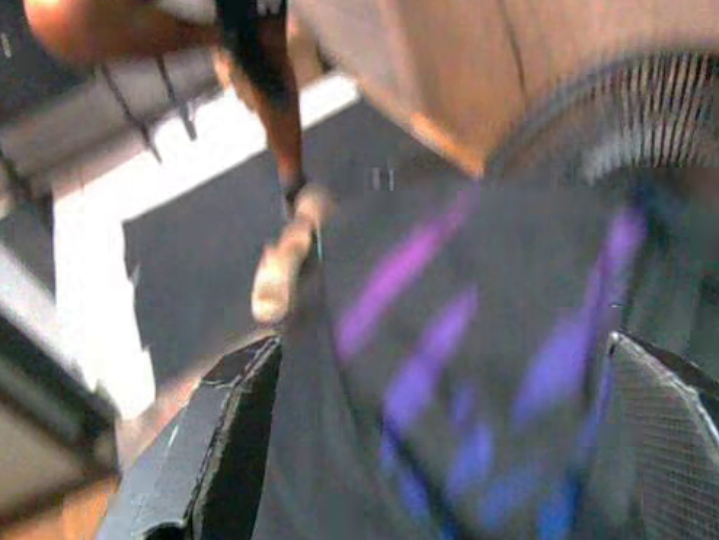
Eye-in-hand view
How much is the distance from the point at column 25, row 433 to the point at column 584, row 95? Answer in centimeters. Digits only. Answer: 95.2
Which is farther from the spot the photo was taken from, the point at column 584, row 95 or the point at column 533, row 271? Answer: point at column 584, row 95
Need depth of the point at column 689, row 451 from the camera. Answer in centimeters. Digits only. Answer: 8.2
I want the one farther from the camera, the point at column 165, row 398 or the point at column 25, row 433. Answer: point at column 165, row 398
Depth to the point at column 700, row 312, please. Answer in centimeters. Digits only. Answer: 16.9
